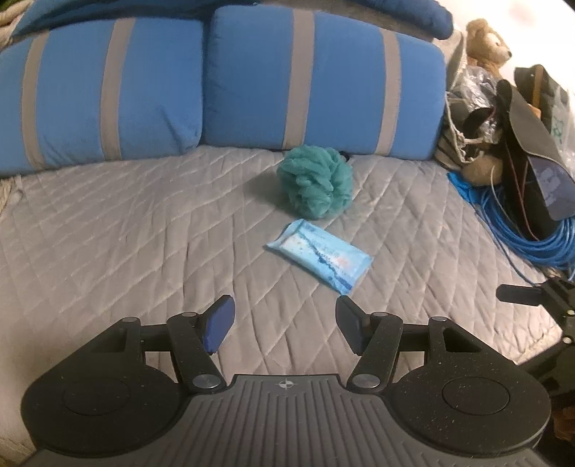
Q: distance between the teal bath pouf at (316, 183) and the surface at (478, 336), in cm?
32.9 centimeters
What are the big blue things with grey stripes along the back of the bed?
They are cushions.
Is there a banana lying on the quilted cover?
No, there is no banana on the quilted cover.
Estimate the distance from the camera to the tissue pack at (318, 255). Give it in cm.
34.4 centimeters
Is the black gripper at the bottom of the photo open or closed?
The gripper is open.
